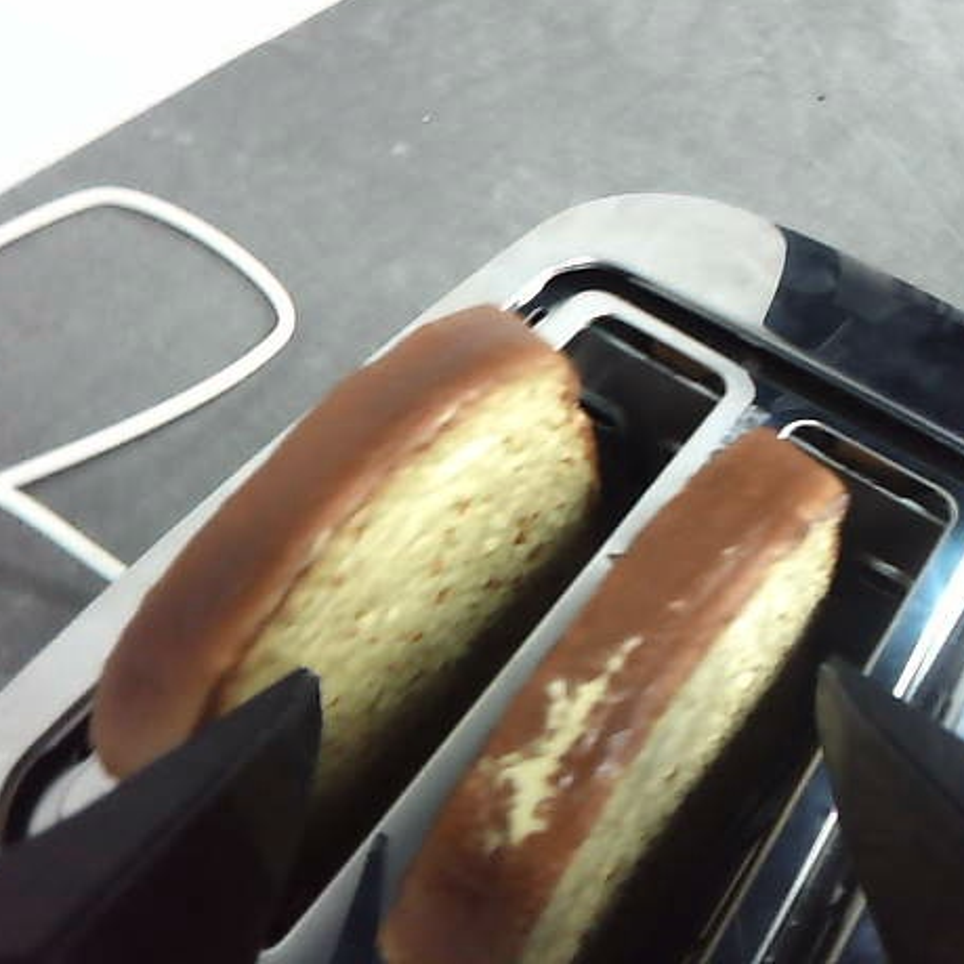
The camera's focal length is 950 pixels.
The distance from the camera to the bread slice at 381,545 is 14.8 cm.
